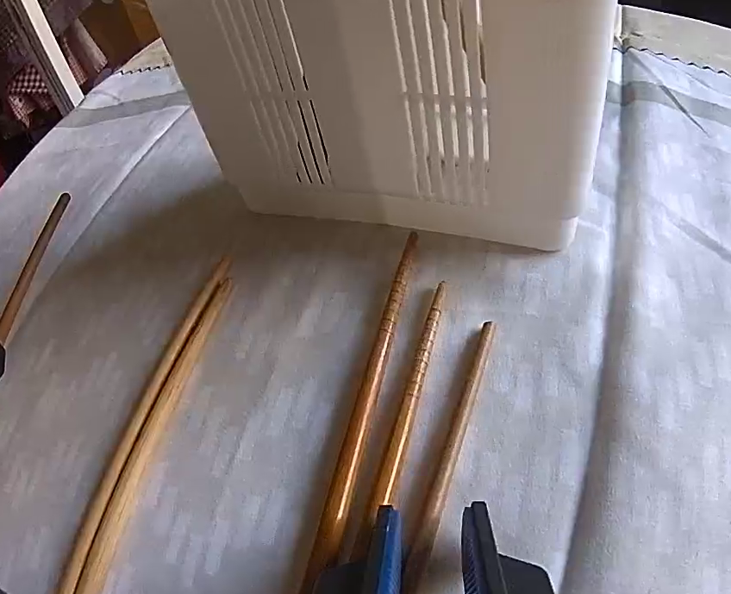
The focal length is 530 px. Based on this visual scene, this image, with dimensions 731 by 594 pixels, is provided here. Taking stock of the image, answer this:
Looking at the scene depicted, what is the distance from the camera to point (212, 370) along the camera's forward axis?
16.8 cm

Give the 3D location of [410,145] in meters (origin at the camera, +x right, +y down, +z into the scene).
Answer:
(0.013, -0.046, 0.156)

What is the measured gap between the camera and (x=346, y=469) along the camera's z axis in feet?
0.440

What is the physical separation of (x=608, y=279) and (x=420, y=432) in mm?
80

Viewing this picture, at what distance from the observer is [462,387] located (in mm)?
146

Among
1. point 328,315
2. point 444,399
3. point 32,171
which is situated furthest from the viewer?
point 32,171

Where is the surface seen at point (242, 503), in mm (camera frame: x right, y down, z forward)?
(-35, 56, 137)

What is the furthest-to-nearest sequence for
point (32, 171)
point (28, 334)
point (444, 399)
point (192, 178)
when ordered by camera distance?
point (32, 171)
point (192, 178)
point (28, 334)
point (444, 399)

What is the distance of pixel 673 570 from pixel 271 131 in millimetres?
177

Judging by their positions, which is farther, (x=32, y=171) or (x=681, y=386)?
(x=32, y=171)

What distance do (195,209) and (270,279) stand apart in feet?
0.219

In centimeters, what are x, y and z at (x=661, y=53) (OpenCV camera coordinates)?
(17.0, -15.8, 26.3)

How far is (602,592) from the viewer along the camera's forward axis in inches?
4.03

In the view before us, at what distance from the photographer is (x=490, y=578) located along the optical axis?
0.256ft

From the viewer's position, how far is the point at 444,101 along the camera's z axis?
0.456 feet

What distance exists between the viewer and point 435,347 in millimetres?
156

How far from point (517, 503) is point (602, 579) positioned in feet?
0.097

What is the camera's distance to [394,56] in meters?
0.132

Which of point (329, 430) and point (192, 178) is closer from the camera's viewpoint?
point (329, 430)

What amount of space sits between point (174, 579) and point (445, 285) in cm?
12.1

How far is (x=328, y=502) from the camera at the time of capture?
130 millimetres

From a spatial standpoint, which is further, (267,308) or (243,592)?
(267,308)
